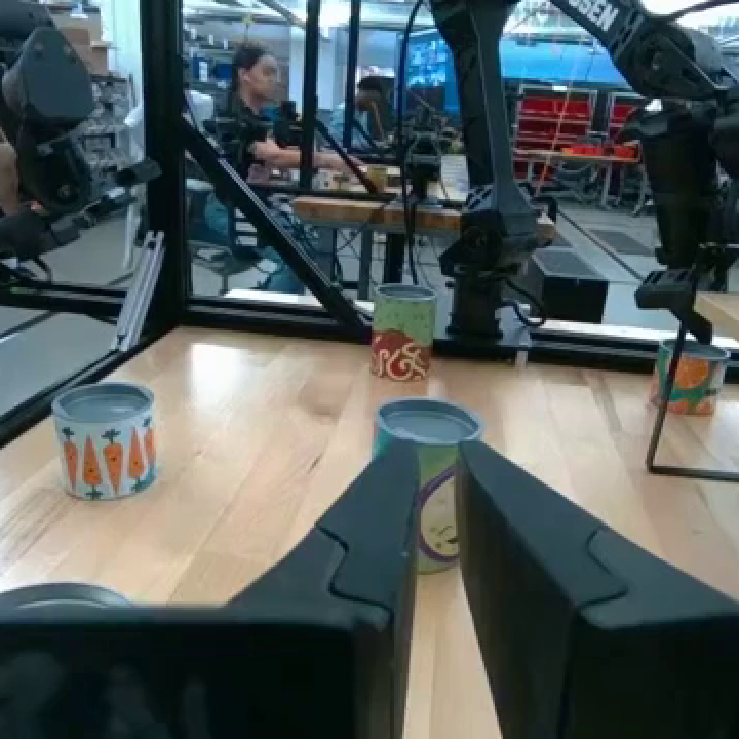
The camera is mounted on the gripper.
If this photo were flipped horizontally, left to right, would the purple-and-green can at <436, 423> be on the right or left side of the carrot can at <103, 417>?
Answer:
left
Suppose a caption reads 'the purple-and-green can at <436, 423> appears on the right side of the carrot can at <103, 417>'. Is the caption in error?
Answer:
no
